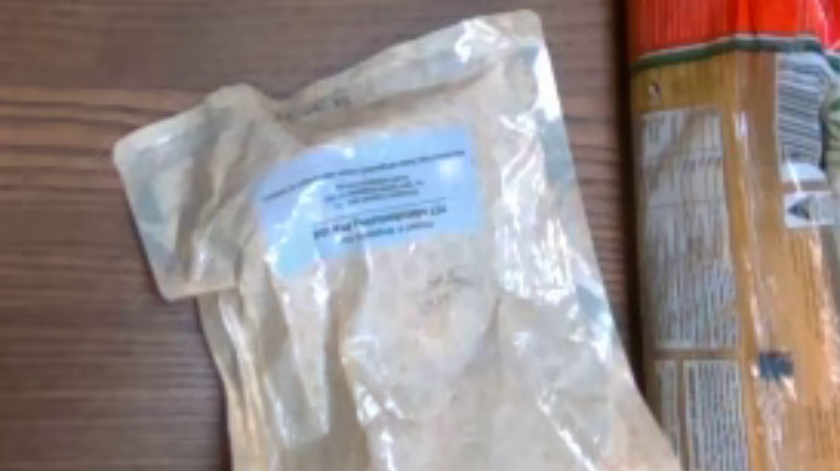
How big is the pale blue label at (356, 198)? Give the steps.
Actual size ~ 7.1 cm
Edge pixels: (261, 220), (471, 172)
Size in pixels = sqrt((471 - 261)**2 + (220 - 172)**2) = 215 px
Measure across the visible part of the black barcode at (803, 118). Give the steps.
Actual size ~ 3.8 cm
Edge pixels: (803, 53), (803, 173)
Size in pixels = 173 - 53 = 120 px
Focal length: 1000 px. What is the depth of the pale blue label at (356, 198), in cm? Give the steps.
Depth = focal length * actual size / size in pixels = 1000 * 7.1 / 215 = 33.0 cm
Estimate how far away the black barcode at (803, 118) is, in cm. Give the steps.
Depth = focal length * actual size / size in pixels = 1000 * 3.8 / 120 = 31.7 cm
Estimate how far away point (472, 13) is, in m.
0.358
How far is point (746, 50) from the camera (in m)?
0.318
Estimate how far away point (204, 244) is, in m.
0.308
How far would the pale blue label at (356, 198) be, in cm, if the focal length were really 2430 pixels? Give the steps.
Depth = focal length * actual size / size in pixels = 2430 * 7.1 / 215 = 80.2 cm
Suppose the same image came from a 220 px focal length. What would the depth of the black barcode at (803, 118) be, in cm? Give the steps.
Depth = focal length * actual size / size in pixels = 220 * 3.8 / 120 = 7.0 cm
